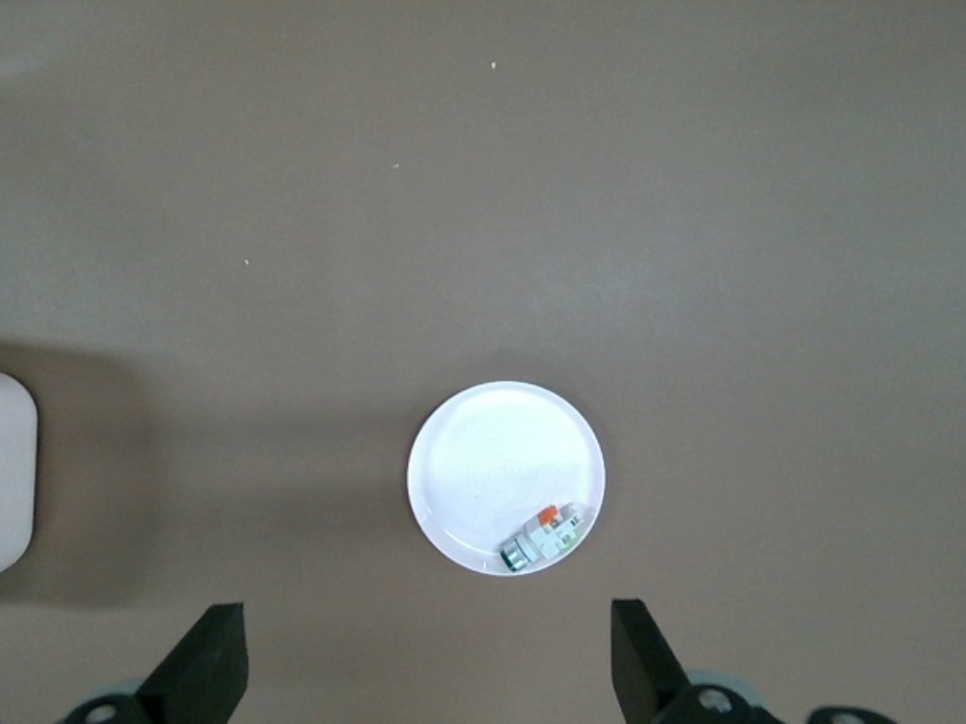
- How far the fingers are from the white plate seen at (492,465)? Measure in mm. A rough figure will do.
- About 429 mm.
